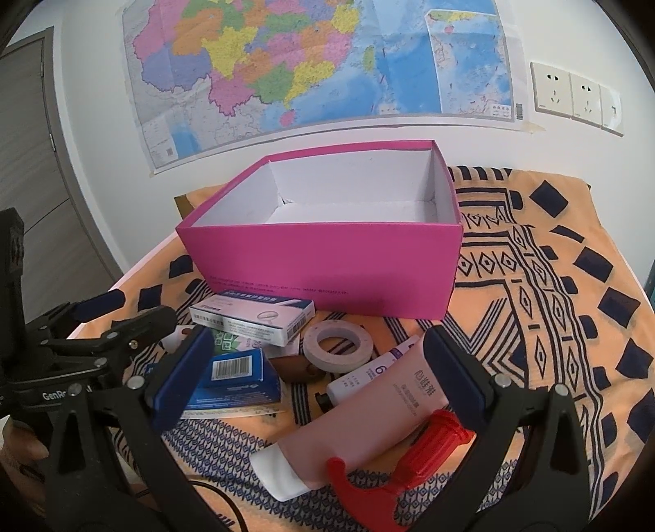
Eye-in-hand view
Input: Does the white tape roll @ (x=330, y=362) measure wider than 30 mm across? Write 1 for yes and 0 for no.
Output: 1
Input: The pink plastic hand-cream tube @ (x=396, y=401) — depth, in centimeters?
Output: 14.0 cm
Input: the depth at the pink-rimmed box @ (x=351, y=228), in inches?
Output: 7.1 in
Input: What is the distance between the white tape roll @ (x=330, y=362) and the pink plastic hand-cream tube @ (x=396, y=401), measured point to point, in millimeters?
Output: 59 mm
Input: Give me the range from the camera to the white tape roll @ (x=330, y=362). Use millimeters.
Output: 179 mm
